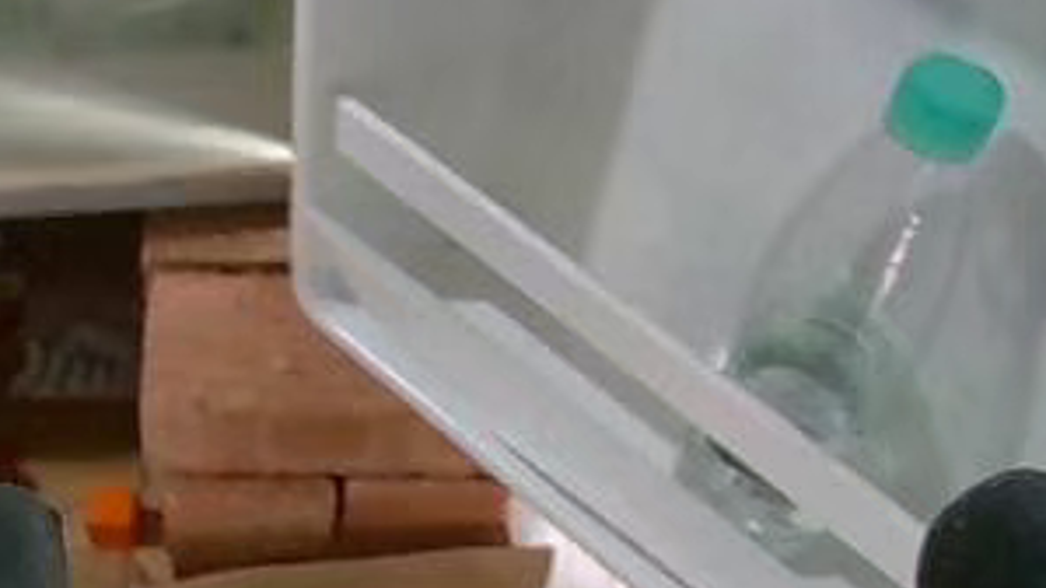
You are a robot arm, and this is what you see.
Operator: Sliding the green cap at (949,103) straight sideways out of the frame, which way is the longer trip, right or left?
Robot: Left.
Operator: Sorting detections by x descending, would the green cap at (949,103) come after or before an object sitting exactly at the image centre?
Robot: Before.
